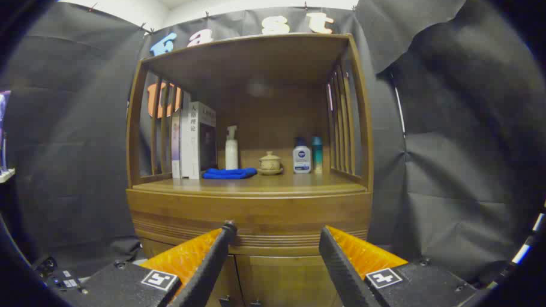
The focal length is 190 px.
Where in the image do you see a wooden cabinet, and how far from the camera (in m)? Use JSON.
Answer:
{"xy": [251, 259], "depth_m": 0.324}

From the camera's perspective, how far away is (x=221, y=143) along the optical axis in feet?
2.27

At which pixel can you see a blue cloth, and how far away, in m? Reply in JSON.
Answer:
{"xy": [229, 173], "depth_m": 0.546}

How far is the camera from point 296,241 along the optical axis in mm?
317

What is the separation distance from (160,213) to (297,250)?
29.2cm

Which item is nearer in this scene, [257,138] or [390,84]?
[257,138]

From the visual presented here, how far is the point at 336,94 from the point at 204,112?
1.343 feet

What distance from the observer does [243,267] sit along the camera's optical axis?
1.067 feet

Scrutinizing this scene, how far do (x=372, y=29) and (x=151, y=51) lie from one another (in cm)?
162.0

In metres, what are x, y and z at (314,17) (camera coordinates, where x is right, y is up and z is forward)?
(0.289, 1.095, 0.987)

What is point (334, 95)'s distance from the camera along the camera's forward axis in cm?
52.5

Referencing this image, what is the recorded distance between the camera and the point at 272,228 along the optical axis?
0.32m

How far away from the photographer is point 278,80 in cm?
60.7

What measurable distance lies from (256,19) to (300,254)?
149.6 centimetres

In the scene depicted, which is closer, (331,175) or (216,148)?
(331,175)

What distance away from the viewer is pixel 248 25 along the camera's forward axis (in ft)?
3.40

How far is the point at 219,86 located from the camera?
633 mm

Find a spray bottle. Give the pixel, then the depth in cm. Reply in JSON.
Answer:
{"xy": [231, 148], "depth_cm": 64.7}

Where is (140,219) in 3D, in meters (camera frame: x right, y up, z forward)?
(-0.308, -0.174, 0.342)

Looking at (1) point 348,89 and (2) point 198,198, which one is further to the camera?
(1) point 348,89

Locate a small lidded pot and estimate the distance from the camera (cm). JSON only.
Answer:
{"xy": [270, 162], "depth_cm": 60.4}
